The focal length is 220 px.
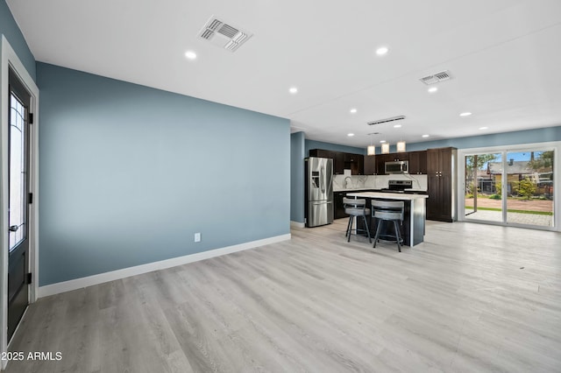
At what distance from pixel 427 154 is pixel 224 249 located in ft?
23.4

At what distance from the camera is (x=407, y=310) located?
224 centimetres

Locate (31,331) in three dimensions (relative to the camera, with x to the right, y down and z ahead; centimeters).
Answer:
(-218, 127, 195)

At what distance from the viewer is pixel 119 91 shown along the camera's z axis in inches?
120

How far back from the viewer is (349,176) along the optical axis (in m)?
8.52

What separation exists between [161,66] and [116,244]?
2.38 meters

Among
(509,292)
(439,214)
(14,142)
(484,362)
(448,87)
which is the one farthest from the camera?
(439,214)

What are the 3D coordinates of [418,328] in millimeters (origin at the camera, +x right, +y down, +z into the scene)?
(1210, 1248, 1949)

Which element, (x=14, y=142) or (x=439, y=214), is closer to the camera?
(x=14, y=142)

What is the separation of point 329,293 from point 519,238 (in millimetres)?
5300

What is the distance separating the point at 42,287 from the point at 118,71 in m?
2.72

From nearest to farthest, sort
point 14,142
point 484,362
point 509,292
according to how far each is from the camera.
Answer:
point 484,362, point 14,142, point 509,292

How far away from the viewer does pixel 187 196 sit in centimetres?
358

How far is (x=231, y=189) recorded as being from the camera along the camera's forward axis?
4.09 meters

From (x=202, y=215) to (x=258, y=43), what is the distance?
2677 mm

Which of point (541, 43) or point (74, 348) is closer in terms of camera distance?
point (74, 348)

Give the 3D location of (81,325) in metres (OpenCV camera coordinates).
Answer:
(-1.83, 1.28, 2.04)

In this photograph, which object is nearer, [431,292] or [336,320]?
[336,320]

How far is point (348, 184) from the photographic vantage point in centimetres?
868

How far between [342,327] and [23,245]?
10.6 ft

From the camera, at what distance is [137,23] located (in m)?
1.99

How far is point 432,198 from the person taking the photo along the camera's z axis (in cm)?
732

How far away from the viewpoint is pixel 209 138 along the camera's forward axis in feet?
12.5
